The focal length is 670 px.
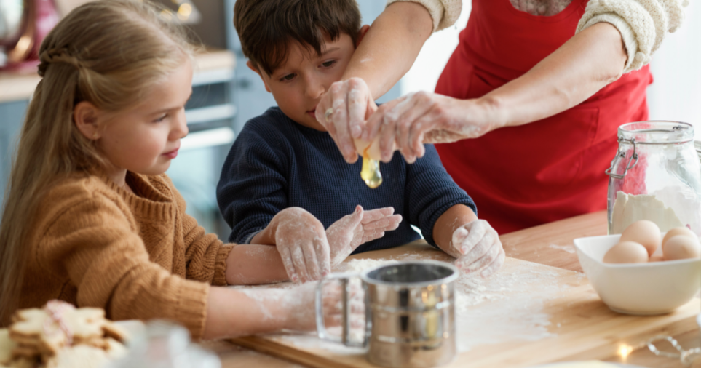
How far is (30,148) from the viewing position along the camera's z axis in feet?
3.30

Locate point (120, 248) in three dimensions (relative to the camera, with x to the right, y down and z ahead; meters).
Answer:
(-0.30, 0.08, 0.88)

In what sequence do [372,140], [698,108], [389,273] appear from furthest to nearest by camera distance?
1. [698,108]
2. [372,140]
3. [389,273]

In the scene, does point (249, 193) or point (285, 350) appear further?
point (249, 193)

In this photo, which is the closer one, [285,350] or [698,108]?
[285,350]

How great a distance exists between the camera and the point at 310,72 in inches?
54.5

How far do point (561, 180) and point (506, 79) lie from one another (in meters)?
0.27

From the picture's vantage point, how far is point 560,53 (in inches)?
45.2

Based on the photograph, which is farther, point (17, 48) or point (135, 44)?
point (17, 48)

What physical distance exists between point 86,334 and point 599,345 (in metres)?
0.62

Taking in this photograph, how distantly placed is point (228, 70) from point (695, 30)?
6.37ft

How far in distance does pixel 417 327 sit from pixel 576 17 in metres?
0.94

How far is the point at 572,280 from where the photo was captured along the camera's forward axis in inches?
43.8

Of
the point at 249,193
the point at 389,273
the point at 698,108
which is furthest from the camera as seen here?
the point at 698,108

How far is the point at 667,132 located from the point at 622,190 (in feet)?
0.41

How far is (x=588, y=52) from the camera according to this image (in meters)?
1.14

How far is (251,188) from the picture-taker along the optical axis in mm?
1429

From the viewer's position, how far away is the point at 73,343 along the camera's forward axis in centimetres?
73

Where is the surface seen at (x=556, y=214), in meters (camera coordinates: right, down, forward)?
(0.49, 0.07, 1.61)

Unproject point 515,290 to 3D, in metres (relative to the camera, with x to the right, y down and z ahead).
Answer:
(0.26, 0.17, 1.08)

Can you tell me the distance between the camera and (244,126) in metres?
1.56

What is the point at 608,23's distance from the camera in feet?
3.86

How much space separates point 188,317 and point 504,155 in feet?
3.14
